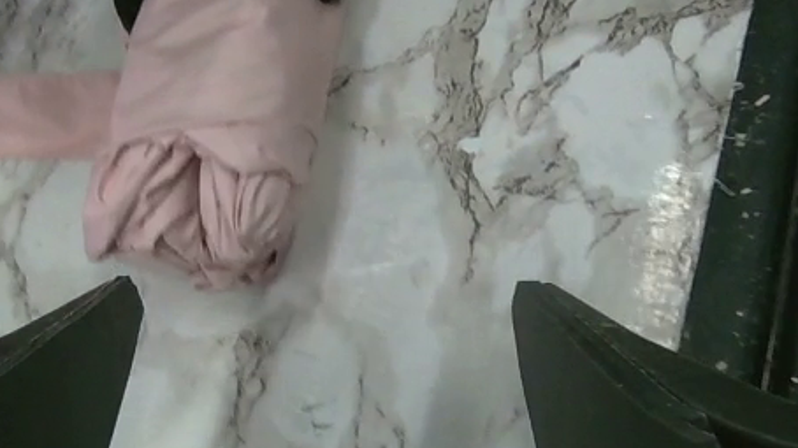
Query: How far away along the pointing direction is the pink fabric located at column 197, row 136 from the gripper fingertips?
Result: 0.042m
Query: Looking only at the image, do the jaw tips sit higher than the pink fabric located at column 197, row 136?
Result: no
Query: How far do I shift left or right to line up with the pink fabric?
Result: left: 0.033m
